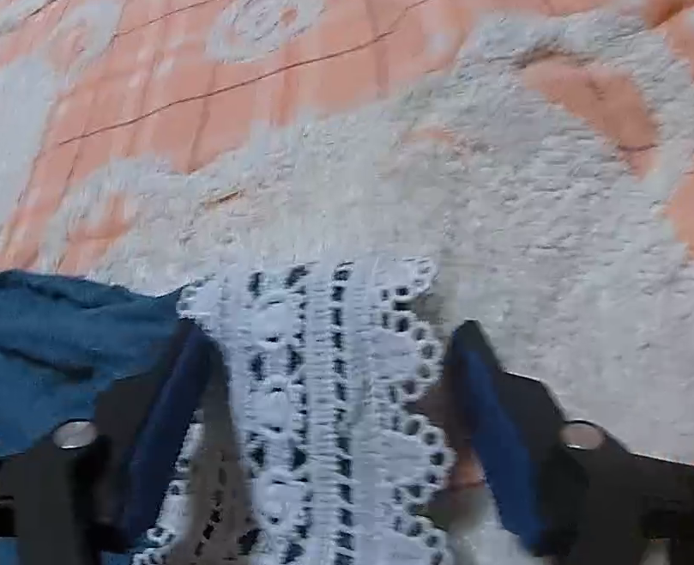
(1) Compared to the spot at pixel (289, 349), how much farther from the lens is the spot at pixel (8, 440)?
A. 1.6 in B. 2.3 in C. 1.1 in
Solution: A.
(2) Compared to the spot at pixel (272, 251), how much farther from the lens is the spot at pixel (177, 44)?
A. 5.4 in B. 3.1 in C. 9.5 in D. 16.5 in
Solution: B.
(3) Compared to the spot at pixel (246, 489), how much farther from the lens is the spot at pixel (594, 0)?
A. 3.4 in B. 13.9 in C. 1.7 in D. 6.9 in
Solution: C.
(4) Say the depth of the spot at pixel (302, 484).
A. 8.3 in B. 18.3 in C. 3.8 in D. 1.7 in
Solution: C.
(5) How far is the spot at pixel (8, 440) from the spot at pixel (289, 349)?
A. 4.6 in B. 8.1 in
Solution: A.
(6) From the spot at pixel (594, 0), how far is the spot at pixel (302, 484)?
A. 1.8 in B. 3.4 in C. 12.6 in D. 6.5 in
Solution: D.
